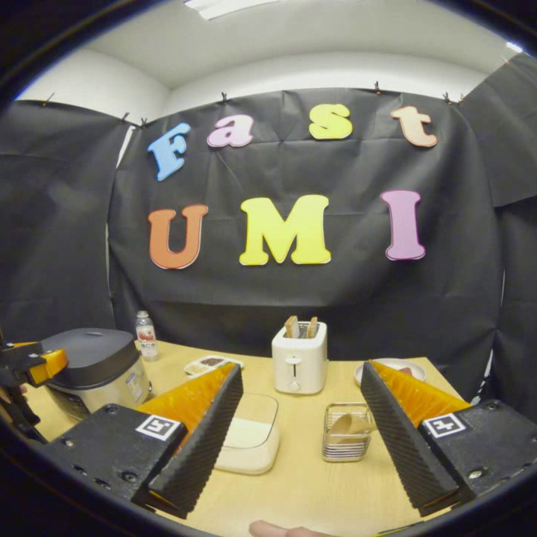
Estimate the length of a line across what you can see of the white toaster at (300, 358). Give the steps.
Actual size ≈ 13.2 cm
Endpoints: (272, 358), (327, 358)
Apparent size = 327 − 272 = 55 px
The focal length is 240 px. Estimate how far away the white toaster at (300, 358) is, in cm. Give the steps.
Depth = focal length × actual size / apparent size = 240 × 13.2 / 55 = 57.6 cm
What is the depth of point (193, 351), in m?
0.79
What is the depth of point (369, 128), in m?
0.84
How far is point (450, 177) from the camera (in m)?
0.78
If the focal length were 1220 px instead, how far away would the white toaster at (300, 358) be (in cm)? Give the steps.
Depth = focal length × actual size / apparent size = 1220 × 13.2 / 55 = 292.8 cm
